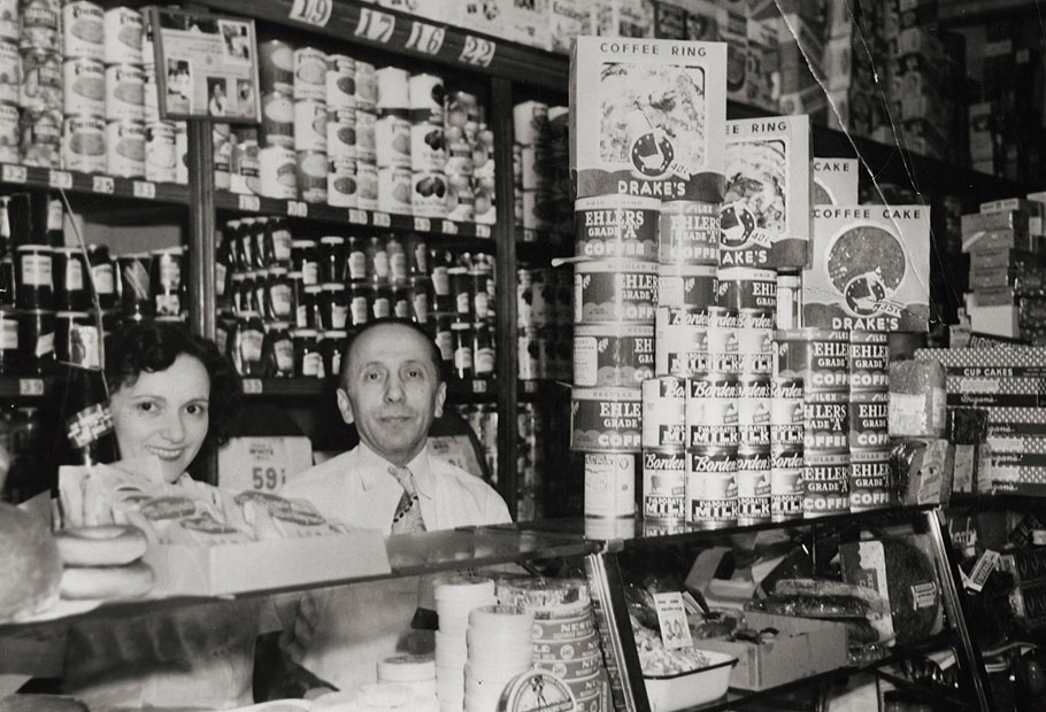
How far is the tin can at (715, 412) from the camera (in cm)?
201.8
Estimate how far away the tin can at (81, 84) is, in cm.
265.8
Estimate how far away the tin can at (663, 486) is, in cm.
200.8
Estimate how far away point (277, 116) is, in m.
3.059
